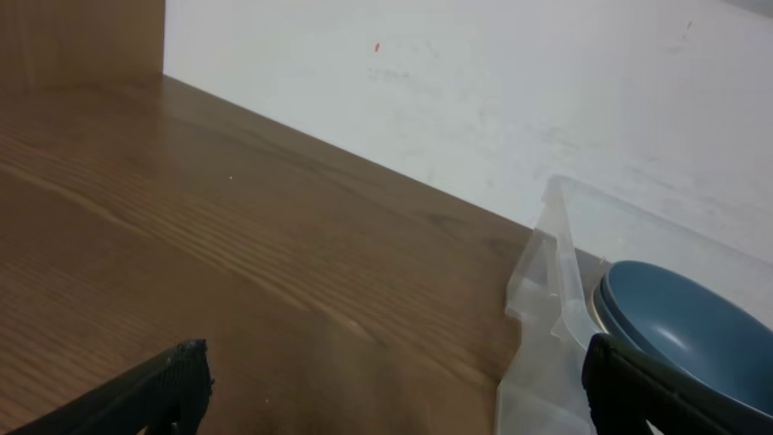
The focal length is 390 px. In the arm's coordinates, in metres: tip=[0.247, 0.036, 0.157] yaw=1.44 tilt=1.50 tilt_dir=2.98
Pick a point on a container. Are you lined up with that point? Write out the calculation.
Container: at (594, 231)
Spot straight below the gripper: below the image
Gap right in the image: about 0.263 m
Gap up in the image: about 0.296 m
Image right, in the arm's axes = (cos(yaw), sin(yaw)) = (cos(1.44), sin(1.44)) = (0.130, 0.991)
Image up, in the arm's axes = (-sin(yaw), cos(yaw)) = (-0.991, 0.130)
Move = gap right * image right + gap up * image up = 0.263 * (0.130, 0.991) + 0.296 * (-0.991, 0.130) = (-0.259, 0.299) m
Target = tip + move = (0.247, 0.036) + (-0.259, 0.299) = (-0.012, 0.335) m
Distance to move = sqrt((-0.259)^2 + 0.299^2) = 0.396 m
Lined up (within 0.02 m)? 0.396 >= 0.02, so no
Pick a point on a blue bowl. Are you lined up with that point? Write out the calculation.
Blue bowl: at (661, 312)
Spot straight below the gripper: below the image
Gap right in the image: about 0.314 m
Gap up in the image: about 0.214 m
Image right, in the arm's axes = (cos(yaw), sin(yaw)) = (cos(1.44), sin(1.44)) = (0.130, 0.991)
Image up, in the arm's axes = (-sin(yaw), cos(yaw)) = (-0.991, 0.130)
Move = gap right * image right + gap up * image up = 0.314 * (0.130, 0.991) + 0.214 * (-0.991, 0.130) = (-0.171, 0.339) m
Target = tip + move = (0.247, 0.036) + (-0.171, 0.339) = (0.076, 0.375) m
Distance to move = sqrt((-0.171)^2 + 0.339^2) = 0.380 m
Lined up (within 0.02 m)? 0.380 >= 0.02, so no
